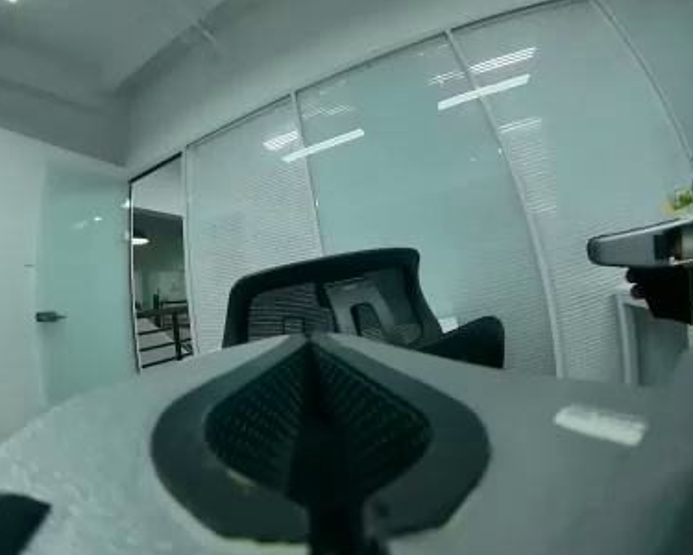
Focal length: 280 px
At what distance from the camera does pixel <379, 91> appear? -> about 4.6 ft
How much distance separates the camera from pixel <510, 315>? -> about 4.4 ft
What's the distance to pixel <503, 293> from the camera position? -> about 4.4 ft
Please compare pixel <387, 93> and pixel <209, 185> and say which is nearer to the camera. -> pixel <387, 93>
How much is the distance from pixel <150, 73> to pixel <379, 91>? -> about 8.0 ft
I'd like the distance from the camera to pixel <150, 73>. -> about 6.1 ft
